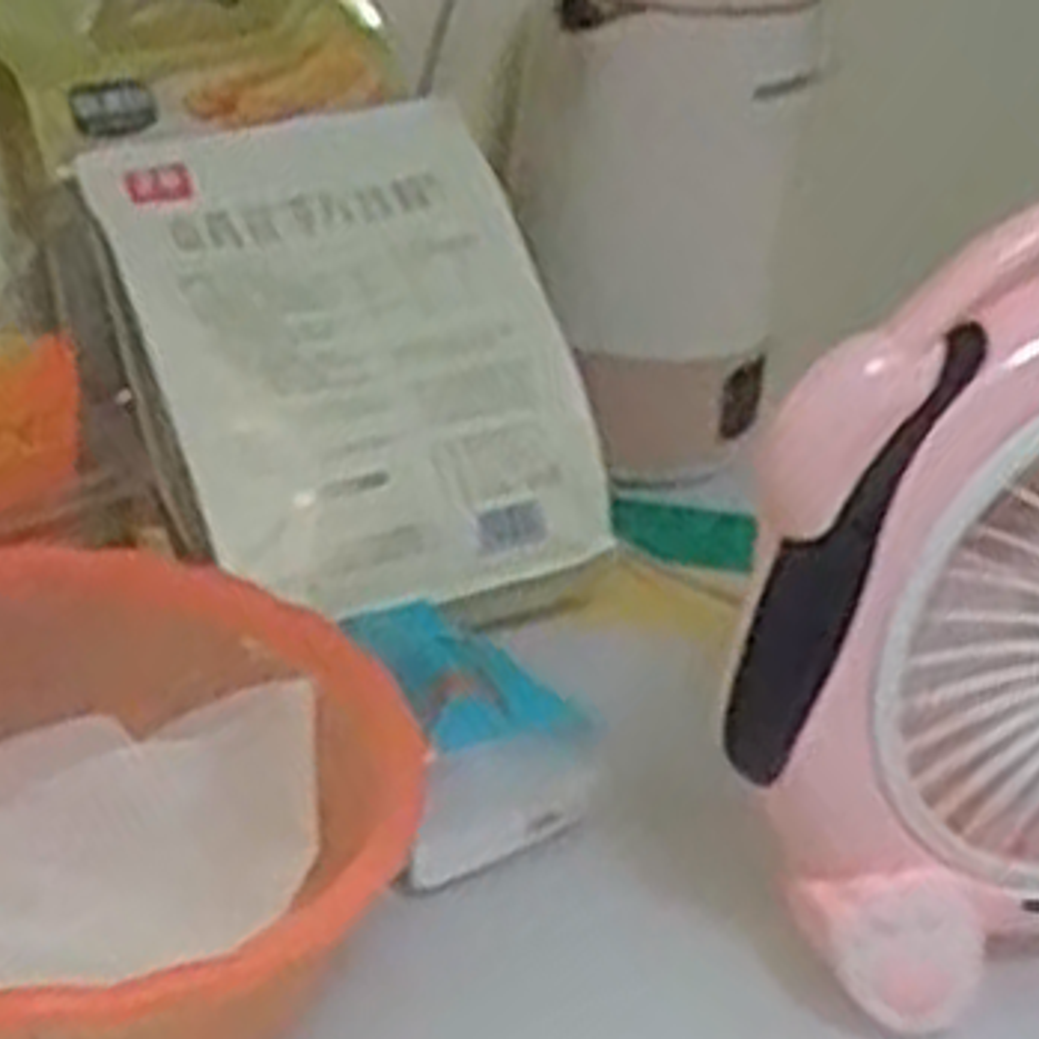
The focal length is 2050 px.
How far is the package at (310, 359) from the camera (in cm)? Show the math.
Edges: (337, 112), (470, 622)
True size ≈ 22.1 cm
Size in the image = √((470 − 337)² + (622 − 112)²) = 527 px
Depth = focal length × true size / size in the image = 2050 × 22.1 / 527 = 86.0 cm
